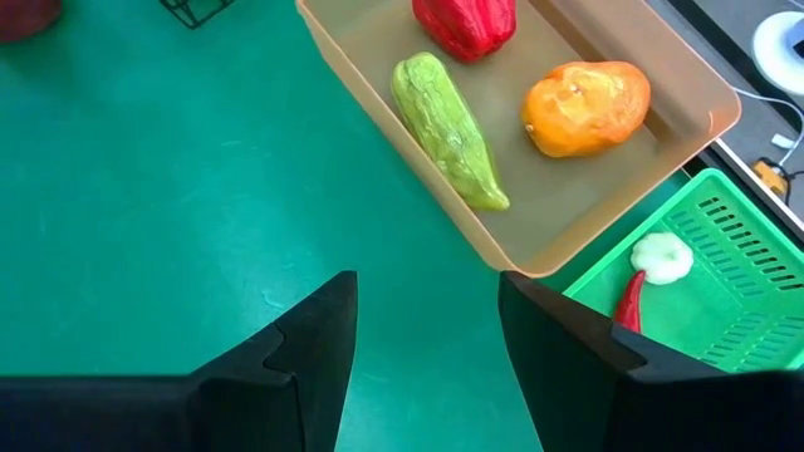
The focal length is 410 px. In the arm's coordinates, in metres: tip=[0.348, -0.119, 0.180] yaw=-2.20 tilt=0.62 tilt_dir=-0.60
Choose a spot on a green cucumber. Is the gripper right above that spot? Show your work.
Green cucumber: at (447, 132)
Going straight down, the gripper lands at: (420, 317)
Offset right in the image ~ 0.017 m
Offset up in the image ~ 0.116 m
Image right, in the arm's axes = (cos(yaw), sin(yaw)) = (cos(-2.20), sin(-2.20)) = (-0.589, -0.808)
Image up, in the arm's axes = (-sin(yaw), cos(yaw)) = (0.808, -0.589)
Move = offset right * image right + offset up * image up = 0.017 * (-0.589, -0.808) + 0.116 * (0.808, -0.589) = (0.084, -0.082) m
Goal = tip + move = (0.348, -0.119) + (0.084, -0.082) = (0.432, -0.201) m
Distance to move = sqrt(0.084**2 + (-0.082)**2) = 0.117 m
Lined up (within 0.02 m)? 0.117 >= 0.02, so no
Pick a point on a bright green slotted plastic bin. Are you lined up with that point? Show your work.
Bright green slotted plastic bin: at (727, 263)
Going straight down, the gripper lands at: (420, 317)
Offset right in the image ~ 0.213 m
Offset up in the image ~ 0.037 m
Image right, in the arm's axes = (cos(yaw), sin(yaw)) = (cos(-2.20), sin(-2.20)) = (-0.589, -0.808)
Image up, in the arm's axes = (-sin(yaw), cos(yaw)) = (0.808, -0.589)
Move = offset right * image right + offset up * image up = 0.213 * (-0.589, -0.808) + 0.037 * (0.808, -0.589) = (-0.096, -0.194) m
Goal = tip + move = (0.348, -0.119) + (-0.096, -0.194) = (0.252, -0.313) m
Distance to move = sqrt((-0.096)**2 + (-0.194)**2) = 0.216 m
Lined up (within 0.02 m)? 0.216 >= 0.02, so no
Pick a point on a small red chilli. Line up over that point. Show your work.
Small red chilli: at (631, 301)
Going straight down, the gripper lands at: (420, 317)
Offset right in the image ~ 0.143 m
Offset up in the image ~ 0.011 m
Image right, in the arm's axes = (cos(yaw), sin(yaw)) = (cos(-2.20), sin(-2.20)) = (-0.589, -0.808)
Image up, in the arm's axes = (-sin(yaw), cos(yaw)) = (0.808, -0.589)
Move = offset right * image right + offset up * image up = 0.143 * (-0.589, -0.808) + 0.011 * (0.808, -0.589) = (-0.075, -0.122) m
Goal = tip + move = (0.348, -0.119) + (-0.075, -0.122) = (0.273, -0.241) m
Distance to move = sqrt((-0.075)**2 + (-0.122)**2) = 0.143 m
Already lined up (within 0.02 m)? 0.143 >= 0.02, so no
